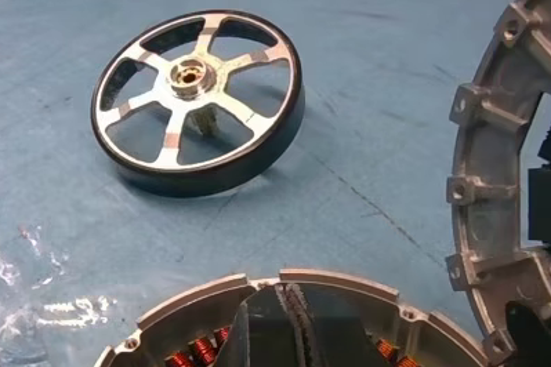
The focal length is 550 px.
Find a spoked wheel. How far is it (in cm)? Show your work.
Position in the image: (189, 88)
Edge pixels: (105, 151), (297, 55)
Size in the image = √((297 - 105)² + (151 - 55)²) = 215 px
Physical size ≈ 7.9 cm
Depth = focal length · physical size / size in the image = 550 · 7.9 / 215 = 20.2 cm
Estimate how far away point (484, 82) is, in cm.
10.0
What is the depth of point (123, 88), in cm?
23.3
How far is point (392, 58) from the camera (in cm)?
24.2
